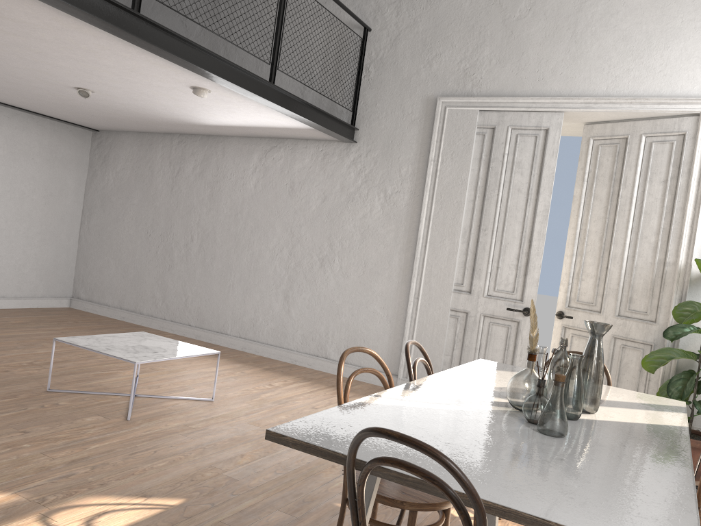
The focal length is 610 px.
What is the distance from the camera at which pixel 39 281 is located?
26.2 ft

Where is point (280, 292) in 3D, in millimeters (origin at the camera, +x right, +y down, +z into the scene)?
(-786, 275, 6797)

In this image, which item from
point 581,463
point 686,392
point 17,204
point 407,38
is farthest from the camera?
point 17,204

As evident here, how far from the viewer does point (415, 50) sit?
614 cm

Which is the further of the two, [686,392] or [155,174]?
[155,174]

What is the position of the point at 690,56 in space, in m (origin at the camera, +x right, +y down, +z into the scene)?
(2.79, -1.74, 4.99)

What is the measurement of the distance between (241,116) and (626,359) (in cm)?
416

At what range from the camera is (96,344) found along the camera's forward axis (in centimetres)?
439

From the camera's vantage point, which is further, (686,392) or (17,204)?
(17,204)

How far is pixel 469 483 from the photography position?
4.39 feet

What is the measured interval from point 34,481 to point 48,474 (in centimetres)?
9

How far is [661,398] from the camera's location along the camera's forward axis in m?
3.15

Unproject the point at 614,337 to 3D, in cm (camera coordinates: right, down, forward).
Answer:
(232, 61, 535)

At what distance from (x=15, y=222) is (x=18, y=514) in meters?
5.91

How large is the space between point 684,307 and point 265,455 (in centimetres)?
342

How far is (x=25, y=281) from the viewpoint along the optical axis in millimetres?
7803

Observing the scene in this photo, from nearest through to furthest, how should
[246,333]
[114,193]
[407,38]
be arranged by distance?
1. [407,38]
2. [246,333]
3. [114,193]

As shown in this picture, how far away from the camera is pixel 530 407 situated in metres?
2.22

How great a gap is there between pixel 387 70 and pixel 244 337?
11.0 ft

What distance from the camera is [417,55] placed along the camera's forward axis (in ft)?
20.1

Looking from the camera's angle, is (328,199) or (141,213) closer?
(328,199)

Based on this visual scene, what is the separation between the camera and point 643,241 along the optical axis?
17.2ft

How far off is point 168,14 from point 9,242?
138 inches
